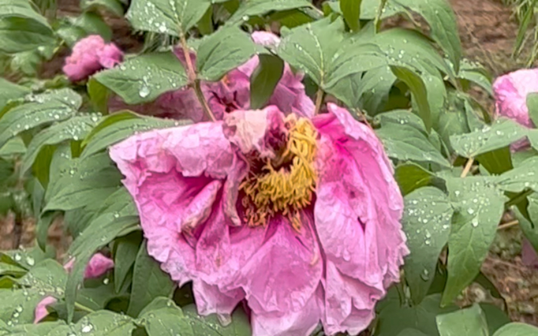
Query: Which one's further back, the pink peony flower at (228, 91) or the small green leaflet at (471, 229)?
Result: The pink peony flower.
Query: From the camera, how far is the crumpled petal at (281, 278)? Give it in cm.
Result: 63.4 cm.
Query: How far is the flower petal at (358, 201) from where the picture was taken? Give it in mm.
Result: 633 mm.
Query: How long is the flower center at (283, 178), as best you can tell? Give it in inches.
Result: 2.5 in.
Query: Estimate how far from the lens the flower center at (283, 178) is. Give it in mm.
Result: 645 mm.
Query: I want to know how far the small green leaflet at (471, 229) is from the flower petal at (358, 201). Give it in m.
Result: 0.063 m.
